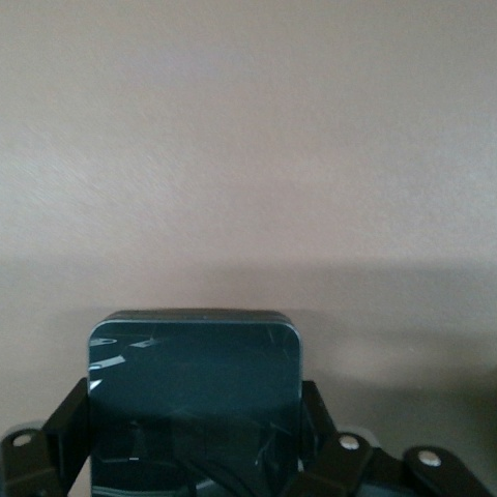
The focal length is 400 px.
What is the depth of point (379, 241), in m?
0.167
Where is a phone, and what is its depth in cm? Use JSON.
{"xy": [196, 387], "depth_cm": 13.4}
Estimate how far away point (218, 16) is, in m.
0.167
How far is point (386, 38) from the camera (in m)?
0.164
